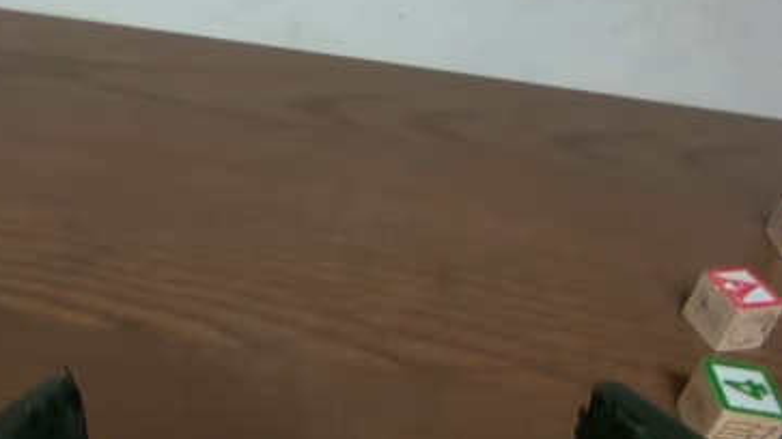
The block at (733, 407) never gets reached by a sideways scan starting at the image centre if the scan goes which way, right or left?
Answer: Left.
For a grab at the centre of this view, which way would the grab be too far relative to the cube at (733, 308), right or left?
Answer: Left.
